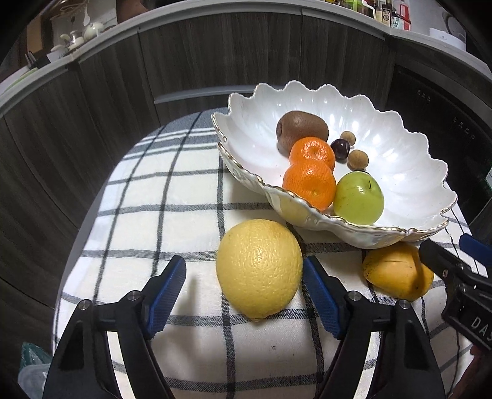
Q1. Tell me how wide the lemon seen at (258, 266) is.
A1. about 2.0 inches

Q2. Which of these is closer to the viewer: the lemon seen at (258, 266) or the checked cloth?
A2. the lemon

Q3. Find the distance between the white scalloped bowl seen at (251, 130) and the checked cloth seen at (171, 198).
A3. about 5.0 inches

